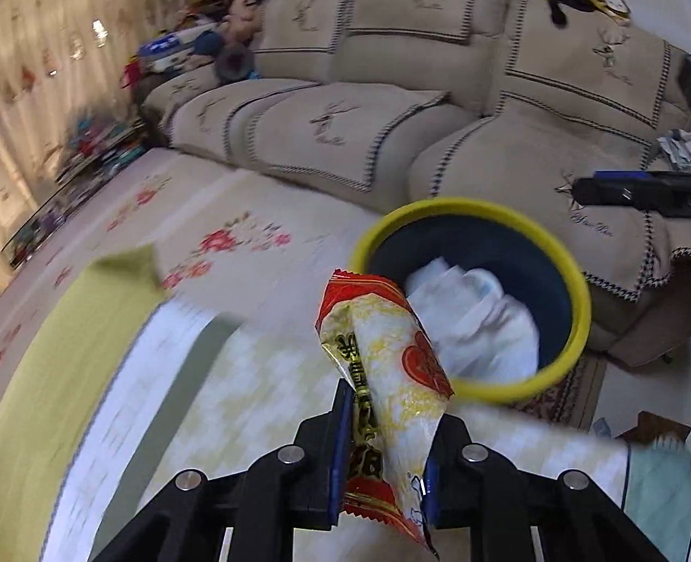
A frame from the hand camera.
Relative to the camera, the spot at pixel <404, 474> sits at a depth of eight centimetres.
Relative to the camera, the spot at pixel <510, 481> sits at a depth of six centimetres.
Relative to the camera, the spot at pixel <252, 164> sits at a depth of one hundred thirty-one centimetres.
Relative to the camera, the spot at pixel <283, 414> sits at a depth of nineteen centimetres.
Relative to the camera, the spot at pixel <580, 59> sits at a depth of seventy-five centimetres.
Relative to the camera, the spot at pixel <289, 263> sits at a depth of ninety-nine centimetres.
